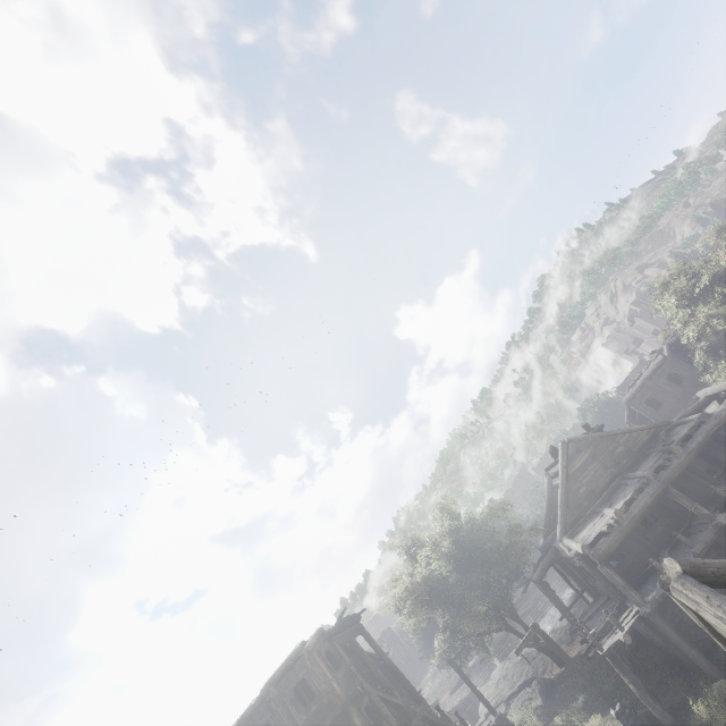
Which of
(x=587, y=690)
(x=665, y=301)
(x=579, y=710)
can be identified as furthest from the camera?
(x=665, y=301)

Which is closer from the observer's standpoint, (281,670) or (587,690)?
(281,670)

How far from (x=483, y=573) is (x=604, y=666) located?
27.5ft

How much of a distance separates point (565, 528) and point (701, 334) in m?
18.3

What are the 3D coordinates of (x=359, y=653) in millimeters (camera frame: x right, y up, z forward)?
(-221, -16169, 20172)

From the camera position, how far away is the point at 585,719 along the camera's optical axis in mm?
16828

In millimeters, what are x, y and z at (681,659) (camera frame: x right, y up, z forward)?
(13011, -12130, 14844)

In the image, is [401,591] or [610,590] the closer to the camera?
[610,590]

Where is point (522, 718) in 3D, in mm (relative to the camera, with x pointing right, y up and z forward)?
(9934, -22165, 22625)

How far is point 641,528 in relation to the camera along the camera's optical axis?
17344 millimetres

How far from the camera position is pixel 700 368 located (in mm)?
24625

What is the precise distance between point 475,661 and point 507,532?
41162 mm

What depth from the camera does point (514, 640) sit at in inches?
1948

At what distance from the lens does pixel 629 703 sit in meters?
15.8

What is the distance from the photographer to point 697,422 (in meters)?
17.1

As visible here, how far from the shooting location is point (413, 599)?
2823 centimetres

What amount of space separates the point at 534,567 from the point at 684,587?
67.1 ft

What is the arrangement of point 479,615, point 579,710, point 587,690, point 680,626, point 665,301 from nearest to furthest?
point 680,626 → point 579,710 → point 587,690 → point 665,301 → point 479,615

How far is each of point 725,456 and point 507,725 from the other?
64.6ft

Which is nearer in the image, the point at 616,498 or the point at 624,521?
the point at 624,521

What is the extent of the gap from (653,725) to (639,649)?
20.6 feet

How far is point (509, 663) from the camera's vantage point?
3266cm

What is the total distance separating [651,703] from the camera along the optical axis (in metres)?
13.1
